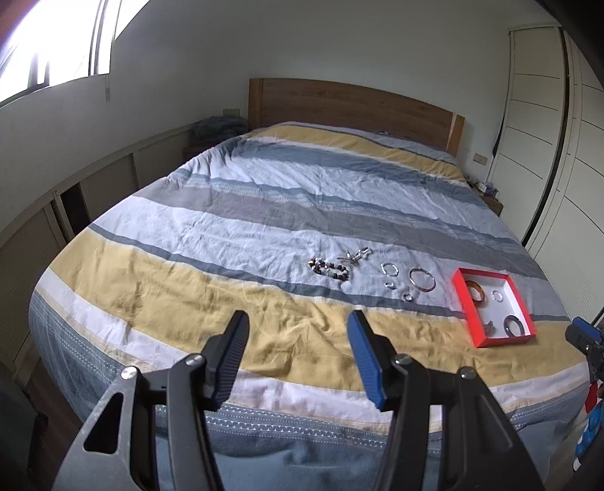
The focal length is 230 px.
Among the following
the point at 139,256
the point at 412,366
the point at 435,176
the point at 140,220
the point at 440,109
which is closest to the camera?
the point at 412,366

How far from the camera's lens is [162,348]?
296mm

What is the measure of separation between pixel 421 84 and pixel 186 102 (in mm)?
1938

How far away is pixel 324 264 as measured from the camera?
1.593 ft

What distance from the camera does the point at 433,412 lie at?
0.805ft

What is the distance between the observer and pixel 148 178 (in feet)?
4.434

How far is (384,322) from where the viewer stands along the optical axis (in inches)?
14.91

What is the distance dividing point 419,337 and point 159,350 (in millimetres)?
437

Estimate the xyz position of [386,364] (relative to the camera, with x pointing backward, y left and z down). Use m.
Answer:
(-0.077, -0.033, 0.042)

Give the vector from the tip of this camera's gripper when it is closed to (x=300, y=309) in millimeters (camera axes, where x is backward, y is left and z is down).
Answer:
(-265, -3, 61)

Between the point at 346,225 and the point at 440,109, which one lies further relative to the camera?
the point at 440,109

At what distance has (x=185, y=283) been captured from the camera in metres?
0.403

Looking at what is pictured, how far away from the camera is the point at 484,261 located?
1.820ft

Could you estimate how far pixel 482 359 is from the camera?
1.018 feet

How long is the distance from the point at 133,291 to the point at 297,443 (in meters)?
0.388

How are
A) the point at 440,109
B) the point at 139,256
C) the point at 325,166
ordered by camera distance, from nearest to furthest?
the point at 139,256 < the point at 325,166 < the point at 440,109

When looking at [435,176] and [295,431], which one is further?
[435,176]

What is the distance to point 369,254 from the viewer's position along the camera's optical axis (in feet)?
1.748

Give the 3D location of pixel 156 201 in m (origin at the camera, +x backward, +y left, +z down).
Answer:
(-0.622, 0.453, -0.168)

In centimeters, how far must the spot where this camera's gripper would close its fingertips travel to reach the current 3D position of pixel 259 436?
19.6

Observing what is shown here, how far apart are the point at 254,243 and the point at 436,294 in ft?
1.416

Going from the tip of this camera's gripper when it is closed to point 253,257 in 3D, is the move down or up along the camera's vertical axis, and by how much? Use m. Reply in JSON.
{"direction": "up", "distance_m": 0.027}

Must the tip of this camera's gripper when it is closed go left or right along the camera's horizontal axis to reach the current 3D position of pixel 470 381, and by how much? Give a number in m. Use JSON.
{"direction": "right", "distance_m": 0.065}

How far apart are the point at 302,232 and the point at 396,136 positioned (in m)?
1.584

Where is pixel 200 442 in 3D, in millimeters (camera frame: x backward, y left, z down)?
(-42, 26, 50)

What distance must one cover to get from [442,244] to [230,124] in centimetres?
181.9
